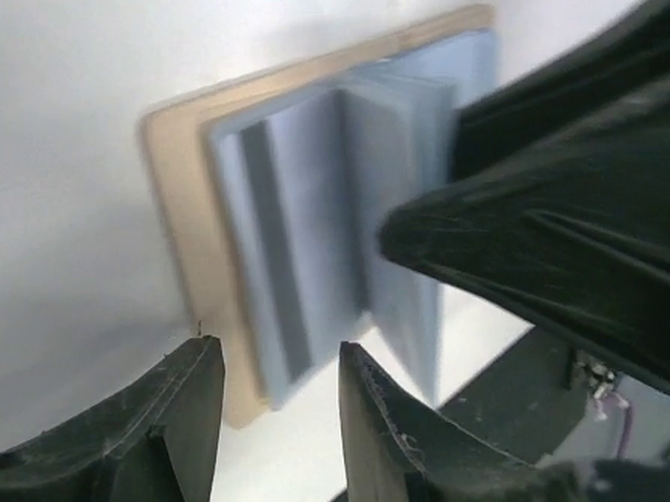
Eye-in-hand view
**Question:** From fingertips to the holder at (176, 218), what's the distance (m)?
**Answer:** 0.044

